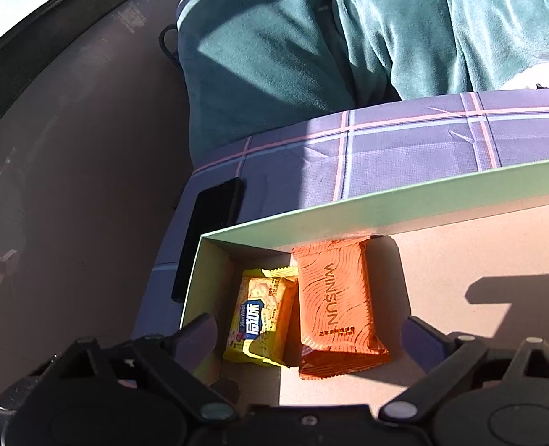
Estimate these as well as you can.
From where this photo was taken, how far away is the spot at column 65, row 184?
0.764 m.
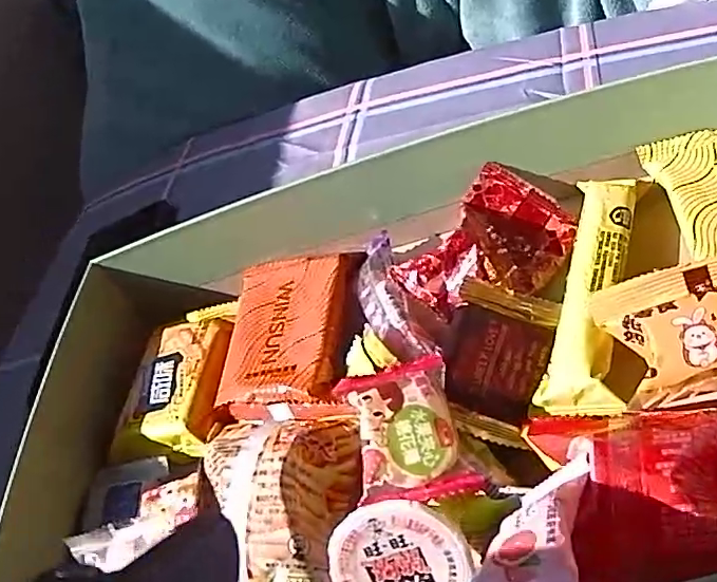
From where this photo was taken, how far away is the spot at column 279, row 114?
0.579 m.
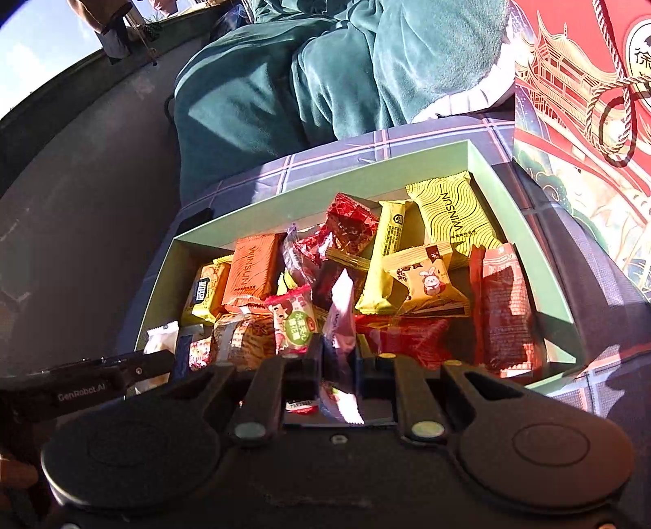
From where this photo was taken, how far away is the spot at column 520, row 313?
0.189 m.
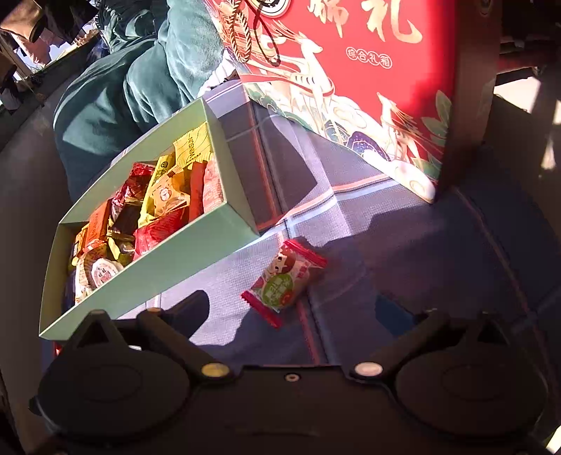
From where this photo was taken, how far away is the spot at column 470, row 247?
0.168 m.
